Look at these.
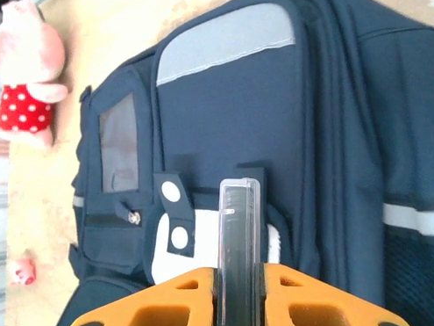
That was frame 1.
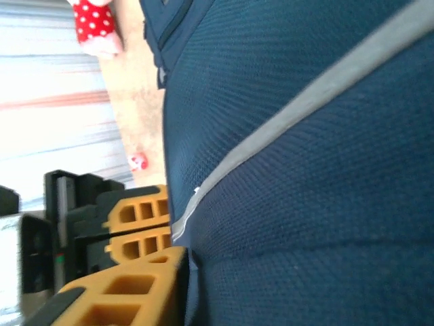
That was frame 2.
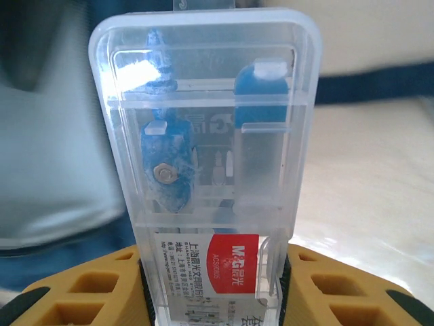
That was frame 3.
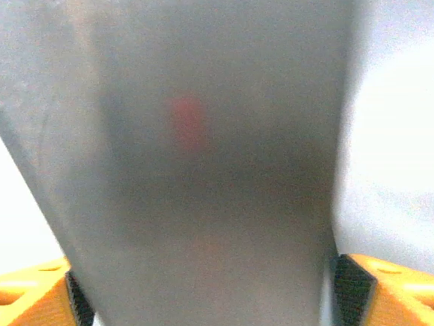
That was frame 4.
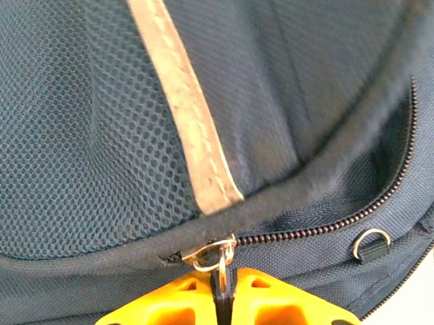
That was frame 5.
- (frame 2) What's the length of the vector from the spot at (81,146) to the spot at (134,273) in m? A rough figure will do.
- From the spot at (81,146) to the spot at (134,273) it is 0.69 metres.
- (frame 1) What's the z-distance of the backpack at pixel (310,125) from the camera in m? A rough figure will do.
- The backpack at pixel (310,125) sits 0.17 metres from the camera.
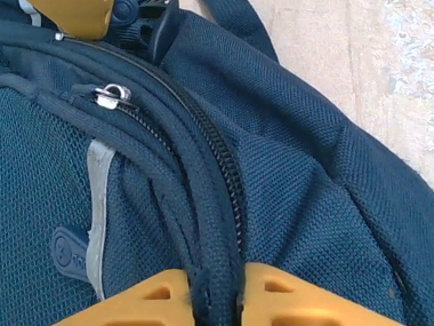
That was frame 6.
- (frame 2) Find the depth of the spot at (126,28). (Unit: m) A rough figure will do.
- The distance from the camera to the spot at (126,28) comes out to 0.47 metres.
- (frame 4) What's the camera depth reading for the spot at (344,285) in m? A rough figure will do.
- From where the picture was taken, the spot at (344,285) is about 0.09 metres away.
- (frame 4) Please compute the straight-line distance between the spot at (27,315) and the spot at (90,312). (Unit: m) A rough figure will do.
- The segment joining the spot at (27,315) and the spot at (90,312) has a length of 0.03 metres.
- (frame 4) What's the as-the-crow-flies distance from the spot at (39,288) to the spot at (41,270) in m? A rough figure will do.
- The actual distance between the spot at (39,288) and the spot at (41,270) is close to 0.01 metres.
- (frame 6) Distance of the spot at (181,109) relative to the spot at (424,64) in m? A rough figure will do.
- The distance of the spot at (424,64) from the spot at (181,109) is about 0.16 metres.
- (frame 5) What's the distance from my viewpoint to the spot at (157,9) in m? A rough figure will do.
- Looking through the camera, the spot at (157,9) is about 0.08 metres away.
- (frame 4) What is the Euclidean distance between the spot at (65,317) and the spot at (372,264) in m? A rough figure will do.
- In the real scene, the spot at (65,317) and the spot at (372,264) are separated by 0.08 metres, point to point.
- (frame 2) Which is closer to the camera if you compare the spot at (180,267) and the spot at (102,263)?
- Between the spot at (180,267) and the spot at (102,263), the one more in the foreground is the spot at (180,267).
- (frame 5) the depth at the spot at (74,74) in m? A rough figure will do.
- The spot at (74,74) lies at roughly 0.10 metres from the camera.
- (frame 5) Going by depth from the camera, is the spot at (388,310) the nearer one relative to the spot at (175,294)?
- no
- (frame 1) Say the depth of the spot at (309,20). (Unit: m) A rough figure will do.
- From where the picture was taken, the spot at (309,20) is about 0.18 metres away.
